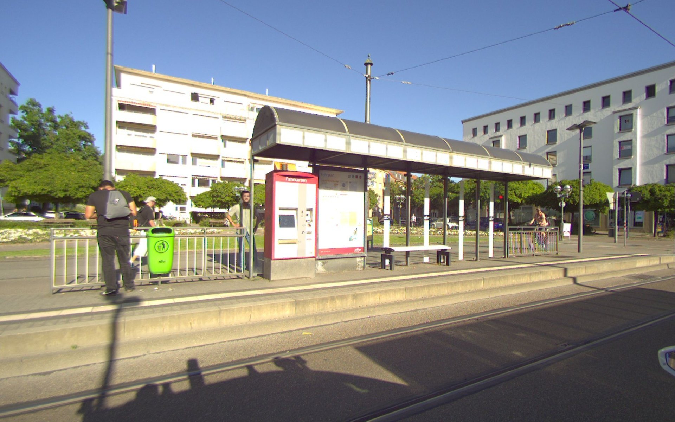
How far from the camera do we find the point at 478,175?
9.69 m

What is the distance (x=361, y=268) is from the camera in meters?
7.42

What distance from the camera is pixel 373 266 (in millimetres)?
8051

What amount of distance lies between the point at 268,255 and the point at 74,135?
73098 millimetres

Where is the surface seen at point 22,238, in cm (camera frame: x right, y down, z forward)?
(-1274, 97, 1388)

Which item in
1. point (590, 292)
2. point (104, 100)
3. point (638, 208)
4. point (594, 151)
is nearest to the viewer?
point (104, 100)

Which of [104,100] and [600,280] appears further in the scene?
[600,280]

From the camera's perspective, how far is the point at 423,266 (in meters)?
7.96

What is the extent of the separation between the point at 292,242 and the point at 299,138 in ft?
6.28

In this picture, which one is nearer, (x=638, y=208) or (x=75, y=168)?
(x=75, y=168)

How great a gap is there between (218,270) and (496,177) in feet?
27.0

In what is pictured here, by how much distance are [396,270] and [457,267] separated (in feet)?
4.90

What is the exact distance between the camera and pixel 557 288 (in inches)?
286

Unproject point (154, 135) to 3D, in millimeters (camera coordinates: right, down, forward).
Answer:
(-23757, -9617, 44220)

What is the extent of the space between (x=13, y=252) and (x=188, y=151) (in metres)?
38.4

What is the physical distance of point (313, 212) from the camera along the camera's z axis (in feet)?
22.4

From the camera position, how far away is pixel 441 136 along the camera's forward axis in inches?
299

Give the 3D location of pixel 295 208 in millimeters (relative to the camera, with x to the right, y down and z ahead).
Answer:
(-832, -99, 6485)

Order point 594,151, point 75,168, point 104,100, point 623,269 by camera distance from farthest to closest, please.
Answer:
point 594,151 > point 75,168 > point 623,269 > point 104,100

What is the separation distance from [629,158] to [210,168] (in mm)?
52051

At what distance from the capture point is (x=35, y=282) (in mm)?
5947

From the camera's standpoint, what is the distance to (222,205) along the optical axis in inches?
1585

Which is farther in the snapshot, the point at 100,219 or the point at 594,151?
the point at 594,151
